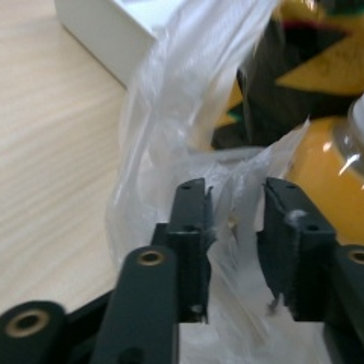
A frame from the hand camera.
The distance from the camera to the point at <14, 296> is 19.6 cm.
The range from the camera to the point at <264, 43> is 15.0 cm.
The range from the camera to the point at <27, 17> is 35.4 cm.
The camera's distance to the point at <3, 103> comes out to 27.9 cm.
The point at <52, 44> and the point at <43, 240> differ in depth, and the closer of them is the point at <43, 240>.
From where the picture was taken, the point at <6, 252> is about 20.9 cm away.
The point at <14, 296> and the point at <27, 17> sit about 29.2 cm from each other.
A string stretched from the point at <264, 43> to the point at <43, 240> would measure 17.6 cm.
